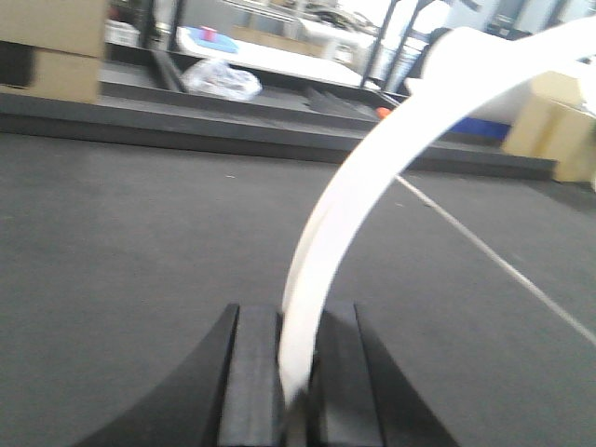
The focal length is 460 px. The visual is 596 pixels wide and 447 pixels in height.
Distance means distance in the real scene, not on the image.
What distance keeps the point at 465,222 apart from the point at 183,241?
0.708 metres

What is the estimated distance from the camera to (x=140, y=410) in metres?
0.075

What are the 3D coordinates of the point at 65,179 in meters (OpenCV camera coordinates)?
(-0.381, -0.042, 0.796)

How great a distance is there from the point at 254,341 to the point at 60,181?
78.3 centimetres

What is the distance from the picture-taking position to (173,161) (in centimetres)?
97.7

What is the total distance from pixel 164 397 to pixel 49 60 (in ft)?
2.824

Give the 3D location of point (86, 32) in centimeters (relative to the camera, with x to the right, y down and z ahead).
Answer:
(-34.6, -29.5, 79.7)

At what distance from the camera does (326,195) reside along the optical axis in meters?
0.109

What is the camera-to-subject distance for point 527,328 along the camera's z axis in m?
0.775

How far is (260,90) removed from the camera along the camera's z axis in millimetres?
1911

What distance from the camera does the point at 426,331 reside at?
69.6 cm

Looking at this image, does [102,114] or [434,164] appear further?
[434,164]

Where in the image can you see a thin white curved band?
(335,214)

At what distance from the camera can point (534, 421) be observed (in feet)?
1.928

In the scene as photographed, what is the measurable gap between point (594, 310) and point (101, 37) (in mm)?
1046

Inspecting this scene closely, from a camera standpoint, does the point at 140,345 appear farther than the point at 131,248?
No

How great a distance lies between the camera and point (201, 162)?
1010 millimetres

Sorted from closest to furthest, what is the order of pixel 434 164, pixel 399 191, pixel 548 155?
pixel 399 191 < pixel 434 164 < pixel 548 155
